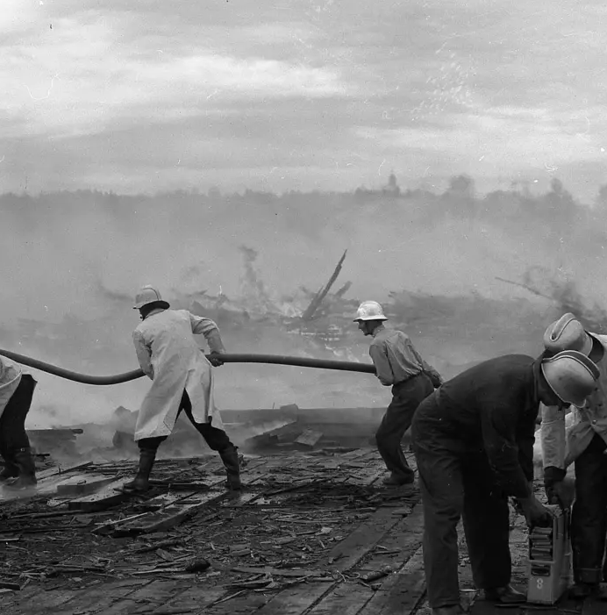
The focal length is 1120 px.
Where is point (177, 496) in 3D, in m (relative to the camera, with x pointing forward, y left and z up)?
(10.46, 1.17, -1.76)

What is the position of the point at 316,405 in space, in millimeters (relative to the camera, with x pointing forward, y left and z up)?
(22696, -257, -1990)

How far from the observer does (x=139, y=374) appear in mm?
11826

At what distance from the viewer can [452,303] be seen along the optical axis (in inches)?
947

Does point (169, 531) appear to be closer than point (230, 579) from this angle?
No

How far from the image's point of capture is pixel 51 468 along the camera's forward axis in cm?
1321

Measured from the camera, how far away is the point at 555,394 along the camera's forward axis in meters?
5.74

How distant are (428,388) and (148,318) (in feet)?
9.44

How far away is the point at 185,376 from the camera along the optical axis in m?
10.9

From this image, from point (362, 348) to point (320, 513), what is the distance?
1365 centimetres

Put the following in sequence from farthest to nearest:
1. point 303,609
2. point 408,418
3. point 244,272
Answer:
point 244,272, point 408,418, point 303,609

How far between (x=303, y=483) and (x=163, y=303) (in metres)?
2.31

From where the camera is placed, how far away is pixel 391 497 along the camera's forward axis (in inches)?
403

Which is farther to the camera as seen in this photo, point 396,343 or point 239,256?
point 239,256

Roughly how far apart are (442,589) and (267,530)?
314 cm

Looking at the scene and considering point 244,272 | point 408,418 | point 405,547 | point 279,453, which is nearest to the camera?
point 405,547

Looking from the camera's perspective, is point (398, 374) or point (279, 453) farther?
point (279, 453)

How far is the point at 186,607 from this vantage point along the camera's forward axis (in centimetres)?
649

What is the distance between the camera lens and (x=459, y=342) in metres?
23.2

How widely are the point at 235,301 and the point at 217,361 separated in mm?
13425

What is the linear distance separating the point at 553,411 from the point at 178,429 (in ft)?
30.3

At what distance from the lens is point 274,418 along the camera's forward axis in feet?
52.1

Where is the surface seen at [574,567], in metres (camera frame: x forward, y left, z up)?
(6.41, -1.55, -1.49)
